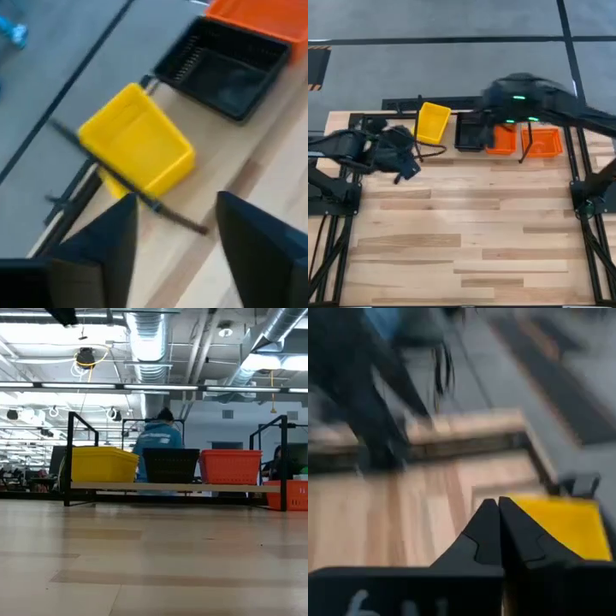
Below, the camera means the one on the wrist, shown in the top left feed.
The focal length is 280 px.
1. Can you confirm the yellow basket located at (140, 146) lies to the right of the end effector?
no
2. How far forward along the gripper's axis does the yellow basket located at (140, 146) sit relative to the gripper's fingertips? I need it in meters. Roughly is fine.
0.32 m
